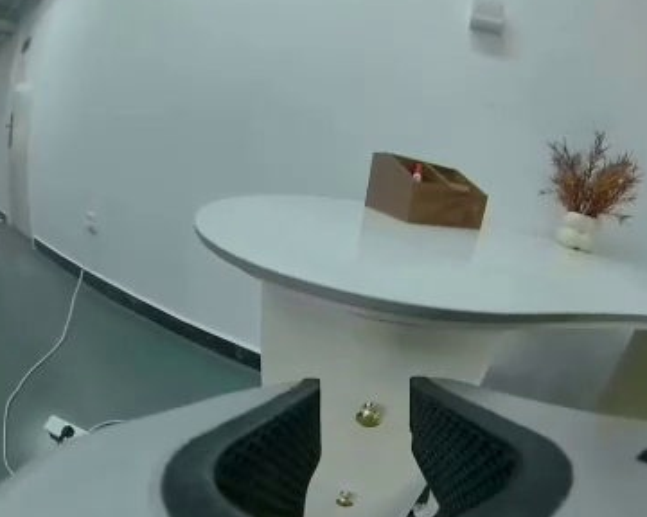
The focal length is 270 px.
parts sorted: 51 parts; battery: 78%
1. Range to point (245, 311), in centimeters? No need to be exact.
107 centimeters
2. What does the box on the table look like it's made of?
It looks like it's made of brown wood.
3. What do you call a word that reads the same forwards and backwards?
It's called a palindrome.
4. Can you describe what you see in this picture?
Beyond my dark gripper fingers is a white table with rounded edges holding a brown box and a pale vase of reddish-brown dried plants, in a room with white walls and a green-grey floor.
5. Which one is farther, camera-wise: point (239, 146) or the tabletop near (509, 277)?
point (239, 146)
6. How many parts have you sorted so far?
51 parts.
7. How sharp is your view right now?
A bit soft and hazy.
